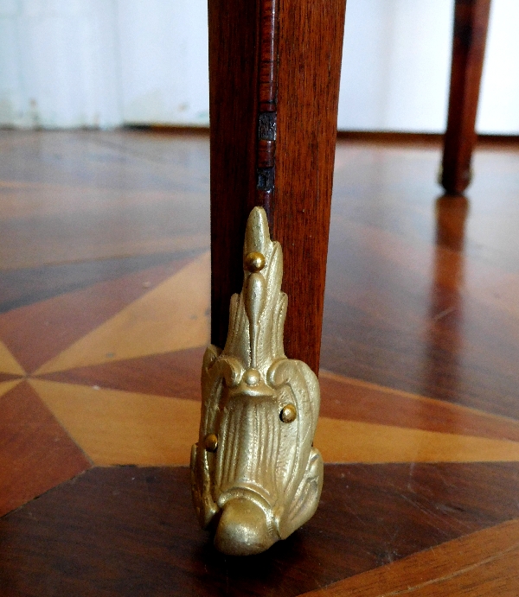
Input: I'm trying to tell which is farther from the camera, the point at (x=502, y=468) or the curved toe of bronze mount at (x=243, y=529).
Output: The point at (x=502, y=468).
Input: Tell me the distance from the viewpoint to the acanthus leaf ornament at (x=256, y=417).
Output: Roughly 33.2 centimetres.
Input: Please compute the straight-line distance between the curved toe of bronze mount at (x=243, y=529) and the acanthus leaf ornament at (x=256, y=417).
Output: Roughly 3.3 centimetres.
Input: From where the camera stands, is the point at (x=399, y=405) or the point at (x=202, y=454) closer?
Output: The point at (x=202, y=454).
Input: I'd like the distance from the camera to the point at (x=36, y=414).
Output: Roughly 42.6 centimetres.
